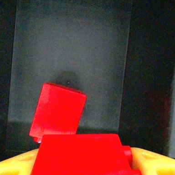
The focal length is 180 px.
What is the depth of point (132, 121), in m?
0.134
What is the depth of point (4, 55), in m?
0.133
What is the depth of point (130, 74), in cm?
14.5
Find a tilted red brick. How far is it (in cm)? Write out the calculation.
Location: (58, 109)
Edge pixels: (35, 110), (78, 122)
Span in pixels = sqrt((78 - 35)**2 + (122 - 110)**2) = 45 px
True span ~ 3.1 cm
Depth = focal length * true span / span in pixels = 180 * 3.1 / 45 = 12.4 cm
